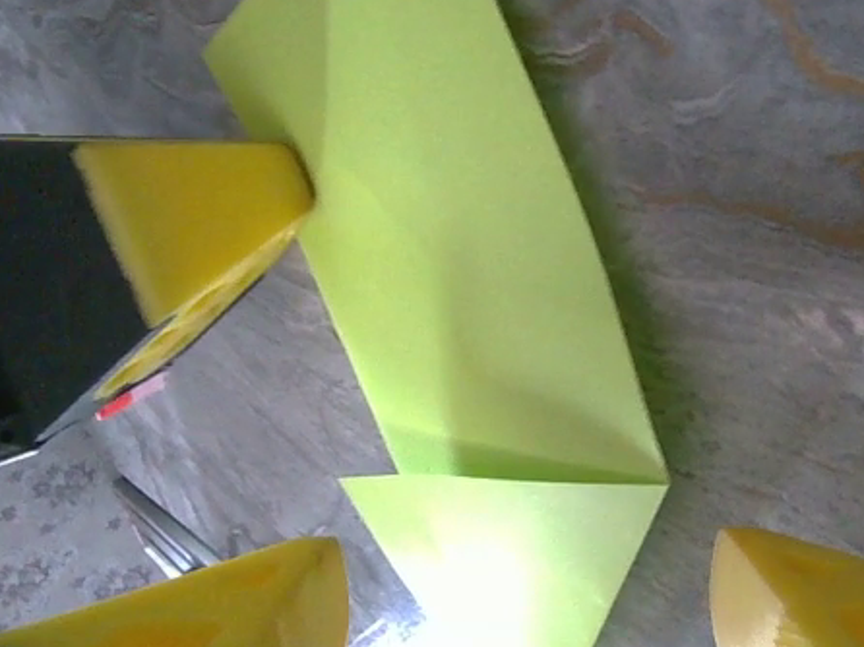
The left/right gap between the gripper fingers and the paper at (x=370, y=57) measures 25 millimetres left.
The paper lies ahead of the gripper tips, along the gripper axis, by 56 millimetres.
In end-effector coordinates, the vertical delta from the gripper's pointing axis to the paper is 53 millimetres up.
